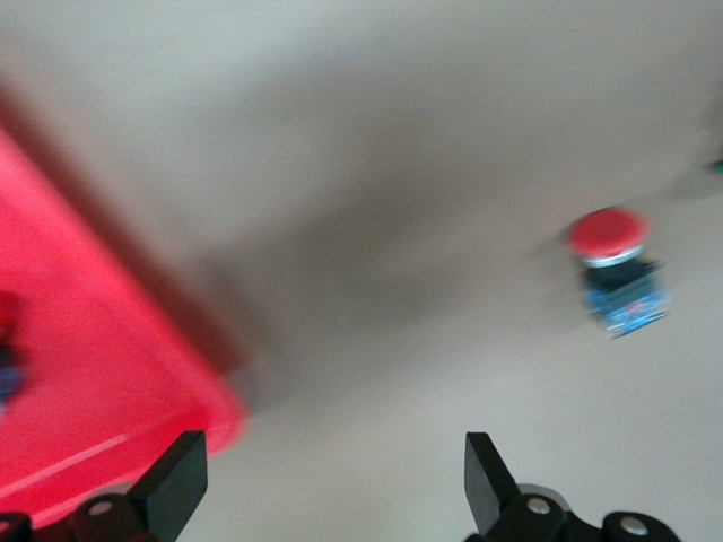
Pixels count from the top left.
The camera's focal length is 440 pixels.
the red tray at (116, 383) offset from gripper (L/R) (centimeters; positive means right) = -15.4
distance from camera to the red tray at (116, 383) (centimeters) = 28.8
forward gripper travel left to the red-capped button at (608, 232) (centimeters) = 9.6
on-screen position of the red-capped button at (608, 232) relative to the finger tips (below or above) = above
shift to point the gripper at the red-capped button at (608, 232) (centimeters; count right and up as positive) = 15.1, 8.0
